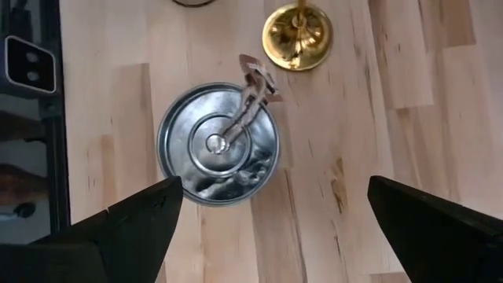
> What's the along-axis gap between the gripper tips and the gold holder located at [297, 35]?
159 mm
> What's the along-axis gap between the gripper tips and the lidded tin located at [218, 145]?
46 mm
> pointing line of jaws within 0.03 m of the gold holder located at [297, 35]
No
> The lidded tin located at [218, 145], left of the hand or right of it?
Left
